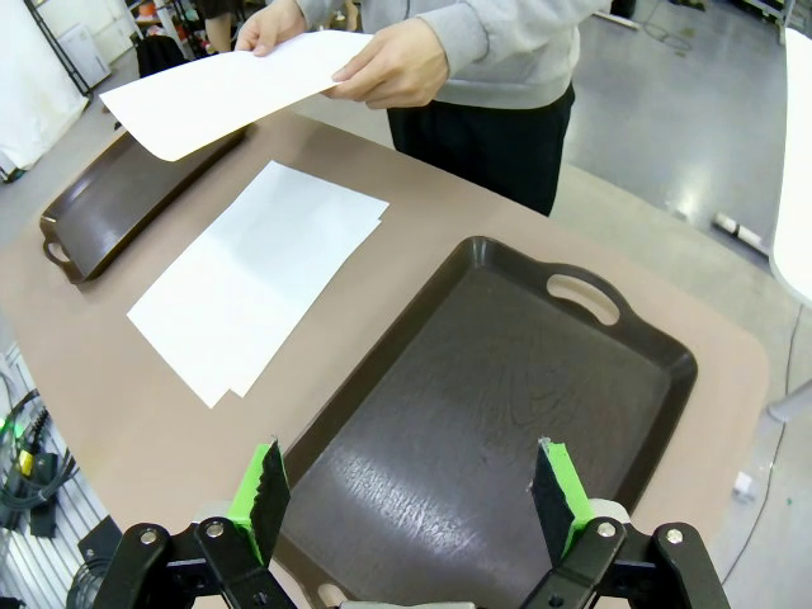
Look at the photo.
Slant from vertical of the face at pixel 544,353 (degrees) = 88
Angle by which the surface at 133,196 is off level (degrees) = 1
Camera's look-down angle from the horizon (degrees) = 59
